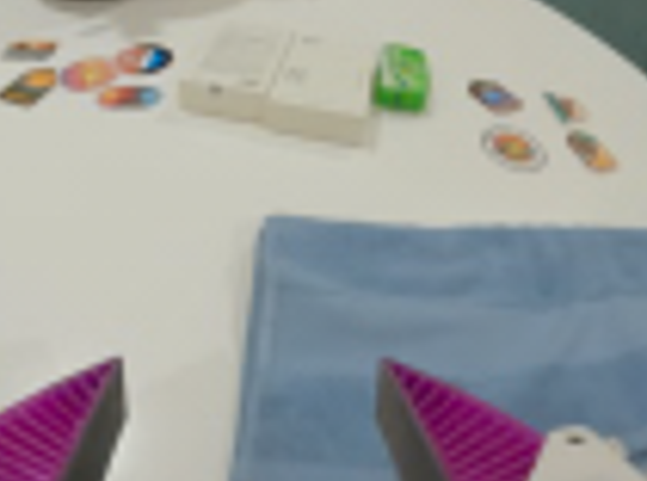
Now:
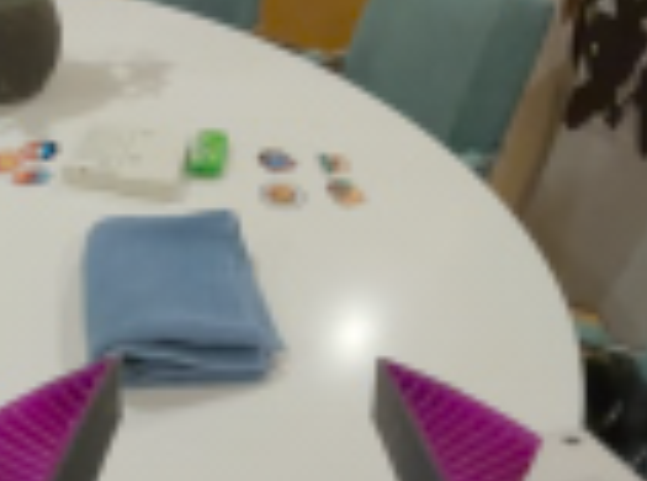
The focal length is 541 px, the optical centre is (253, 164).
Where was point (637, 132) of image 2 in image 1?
out of view
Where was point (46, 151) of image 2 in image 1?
[154, 60]
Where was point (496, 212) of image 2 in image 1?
out of view
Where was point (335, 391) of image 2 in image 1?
out of view
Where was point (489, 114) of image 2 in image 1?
out of view
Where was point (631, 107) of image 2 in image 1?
out of view
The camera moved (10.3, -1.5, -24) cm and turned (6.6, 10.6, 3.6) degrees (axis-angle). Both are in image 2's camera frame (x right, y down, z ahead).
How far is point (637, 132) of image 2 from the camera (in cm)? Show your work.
In image 1: out of view, so can't triangulate
Depth ~ 114.0 cm
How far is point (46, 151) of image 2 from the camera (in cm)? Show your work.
In image 1: (154, 60)
Lens distortion: too large to triangulate
Depth ~ 72.9 cm
